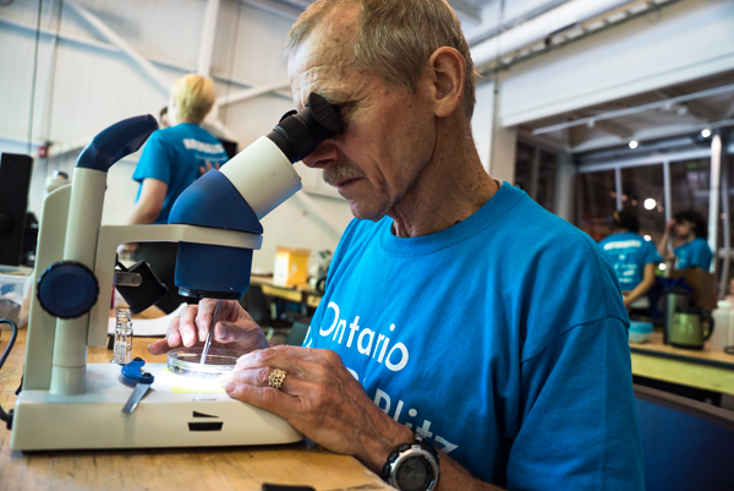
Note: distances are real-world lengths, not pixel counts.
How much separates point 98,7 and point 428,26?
572 cm

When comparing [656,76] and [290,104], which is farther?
[290,104]

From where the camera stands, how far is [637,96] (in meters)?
5.32

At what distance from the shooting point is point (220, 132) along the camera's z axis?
18.9 ft

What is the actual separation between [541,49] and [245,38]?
3.46 meters

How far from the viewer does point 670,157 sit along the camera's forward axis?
6.85 meters

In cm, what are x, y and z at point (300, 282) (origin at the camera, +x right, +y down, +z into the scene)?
(-57, 32, 433)

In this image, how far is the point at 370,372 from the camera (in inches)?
32.9

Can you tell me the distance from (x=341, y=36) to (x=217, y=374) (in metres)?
0.53

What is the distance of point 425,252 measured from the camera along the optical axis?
88 centimetres

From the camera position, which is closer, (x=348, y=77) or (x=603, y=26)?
(x=348, y=77)

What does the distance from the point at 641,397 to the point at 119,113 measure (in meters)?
5.75

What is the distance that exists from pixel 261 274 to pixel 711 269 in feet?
16.8

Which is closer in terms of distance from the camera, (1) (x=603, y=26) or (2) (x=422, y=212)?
(2) (x=422, y=212)

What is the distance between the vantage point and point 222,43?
583 centimetres

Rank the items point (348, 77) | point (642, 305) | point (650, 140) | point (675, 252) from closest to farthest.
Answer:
point (348, 77) → point (642, 305) → point (675, 252) → point (650, 140)

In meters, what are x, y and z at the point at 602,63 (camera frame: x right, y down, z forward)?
(2.45, -1.90, 5.25)

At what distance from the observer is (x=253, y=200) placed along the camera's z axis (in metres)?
0.64

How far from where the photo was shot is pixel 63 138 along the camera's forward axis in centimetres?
509

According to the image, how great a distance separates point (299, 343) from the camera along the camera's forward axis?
1.71 metres

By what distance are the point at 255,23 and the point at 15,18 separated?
7.91ft

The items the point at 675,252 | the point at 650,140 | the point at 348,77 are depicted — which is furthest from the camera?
the point at 650,140

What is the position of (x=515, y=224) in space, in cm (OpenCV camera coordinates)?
(24, -3, 81)
